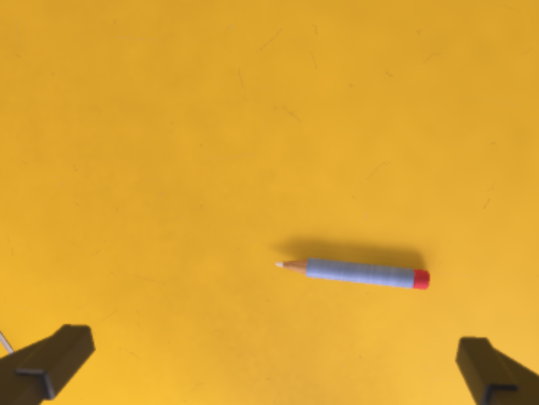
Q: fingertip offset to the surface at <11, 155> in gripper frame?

left: 6.5 inches, then up: 0.9 inches, then forward: 5.4 inches

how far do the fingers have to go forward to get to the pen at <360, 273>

4.3 inches

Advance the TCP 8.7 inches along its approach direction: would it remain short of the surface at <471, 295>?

no

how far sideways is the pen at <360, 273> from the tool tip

right: 1.3 inches

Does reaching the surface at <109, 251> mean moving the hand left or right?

left

